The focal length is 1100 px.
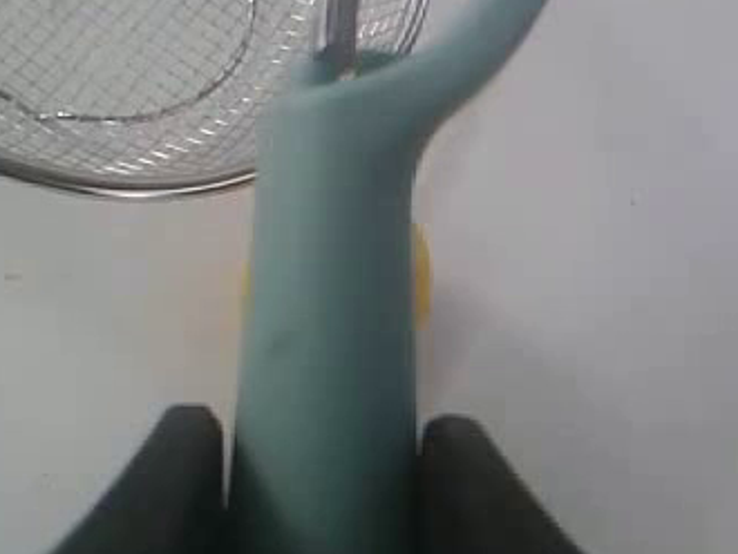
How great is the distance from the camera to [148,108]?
37.6cm

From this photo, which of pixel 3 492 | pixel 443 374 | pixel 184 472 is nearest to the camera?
pixel 184 472

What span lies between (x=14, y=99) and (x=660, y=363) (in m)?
0.249

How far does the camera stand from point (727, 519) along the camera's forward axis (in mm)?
405

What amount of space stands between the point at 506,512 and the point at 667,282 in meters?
0.344

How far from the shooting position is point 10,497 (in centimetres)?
33.7

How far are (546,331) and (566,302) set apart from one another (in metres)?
0.015

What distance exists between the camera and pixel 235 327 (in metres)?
0.371

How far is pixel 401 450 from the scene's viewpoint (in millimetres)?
107

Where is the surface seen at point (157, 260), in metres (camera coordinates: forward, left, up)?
(0.370, 0.071, 0.006)

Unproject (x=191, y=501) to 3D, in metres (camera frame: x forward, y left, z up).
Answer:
(0.096, 0.015, -0.019)

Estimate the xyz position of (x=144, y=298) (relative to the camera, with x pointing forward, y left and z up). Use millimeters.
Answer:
(365, 75, -7)

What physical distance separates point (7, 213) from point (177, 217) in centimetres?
5.6

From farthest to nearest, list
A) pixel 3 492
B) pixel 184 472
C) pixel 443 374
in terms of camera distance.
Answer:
pixel 443 374, pixel 3 492, pixel 184 472

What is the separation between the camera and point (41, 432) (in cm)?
34.4

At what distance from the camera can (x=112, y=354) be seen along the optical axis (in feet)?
1.171

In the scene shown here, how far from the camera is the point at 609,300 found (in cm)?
41.6

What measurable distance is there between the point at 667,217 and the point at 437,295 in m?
0.103

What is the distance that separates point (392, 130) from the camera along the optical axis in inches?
4.57

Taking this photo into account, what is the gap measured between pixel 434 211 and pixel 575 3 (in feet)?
0.377

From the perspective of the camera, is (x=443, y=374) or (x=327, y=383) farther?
(x=443, y=374)

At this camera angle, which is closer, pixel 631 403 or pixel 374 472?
pixel 374 472

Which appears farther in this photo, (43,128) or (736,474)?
(736,474)
